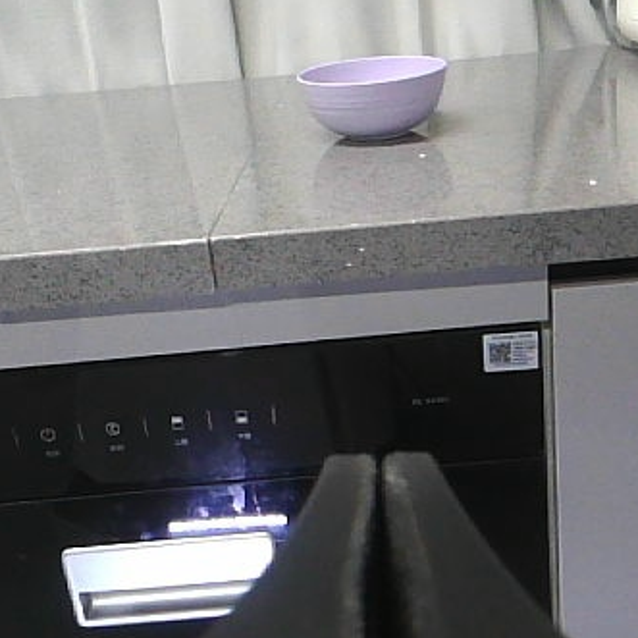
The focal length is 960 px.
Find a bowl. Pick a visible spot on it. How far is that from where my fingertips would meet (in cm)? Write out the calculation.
Where the fingertips would meet: pixel (383, 526), depth ≈ 12.0 cm
Bowl: pixel (374, 95), depth ≈ 79.6 cm
Ahead = object depth − fingertip depth = 79.6 − 12.0 = 67.6 cm
Right of the fingertips ≈ -0.6 cm
Down from the fingertips ≈ -18.8 cm
Total distance = √(ahead² + right² + down²) = √(67.6² + (-0.6)² + (-18.8)²) = 70.2 cm
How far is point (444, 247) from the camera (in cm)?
63.6
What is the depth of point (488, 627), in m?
0.08
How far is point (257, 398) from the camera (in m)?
0.70
